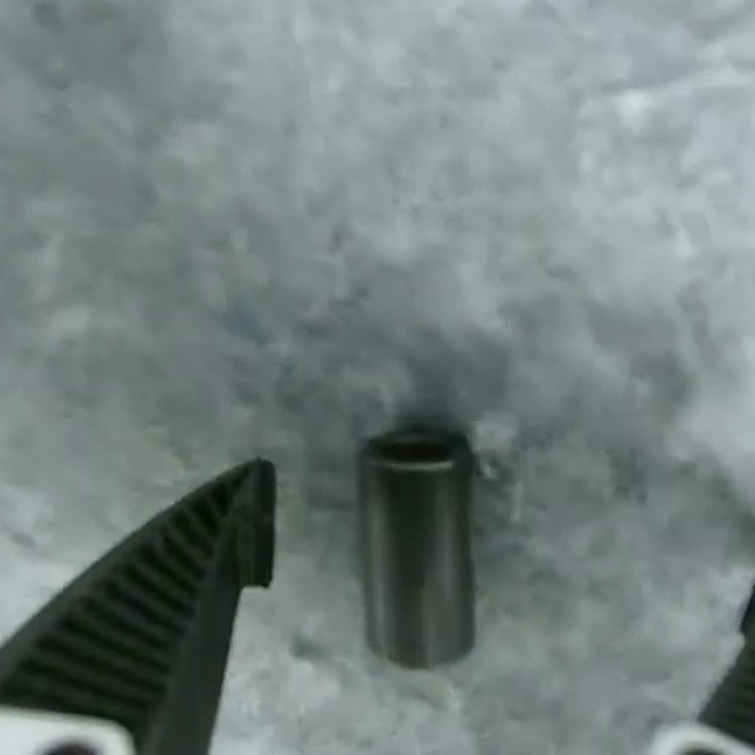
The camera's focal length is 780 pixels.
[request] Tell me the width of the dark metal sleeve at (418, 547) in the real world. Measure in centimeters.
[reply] 1.8 cm
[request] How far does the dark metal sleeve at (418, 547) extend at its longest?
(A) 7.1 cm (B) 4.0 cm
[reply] (B) 4.0 cm
